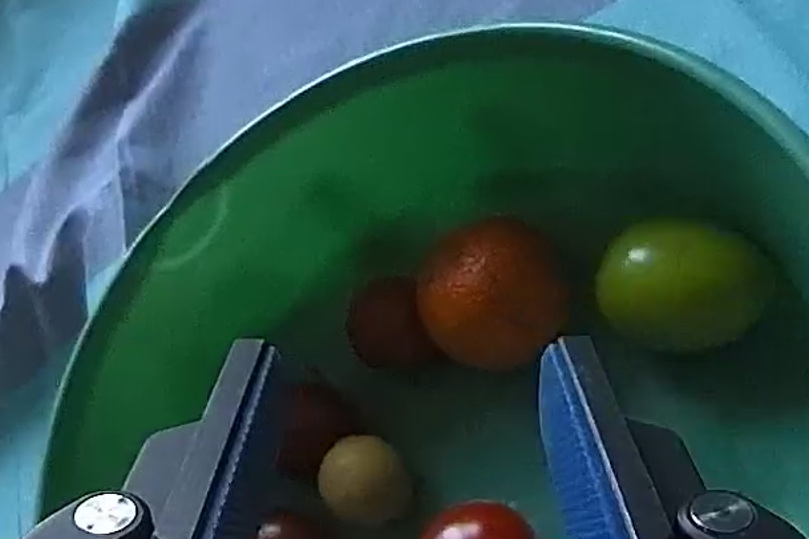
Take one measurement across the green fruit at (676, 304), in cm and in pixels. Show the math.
Physical span: about 3.3 cm
Edges: (659, 351), (706, 225)
Span in pixels = sqrt((706 - 659)^2 + (351 - 225)^2) = 134 px
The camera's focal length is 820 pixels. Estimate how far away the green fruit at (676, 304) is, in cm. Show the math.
Depth = focal length * physical span / span in pixels = 820 * 3.3 / 134 = 20.2 cm
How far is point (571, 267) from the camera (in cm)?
22.3
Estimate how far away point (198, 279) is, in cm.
23.1
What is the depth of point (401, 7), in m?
0.334
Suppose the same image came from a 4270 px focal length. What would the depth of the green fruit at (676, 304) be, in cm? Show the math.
Depth = focal length * physical span / span in pixels = 4270 * 3.3 / 134 = 105.2 cm
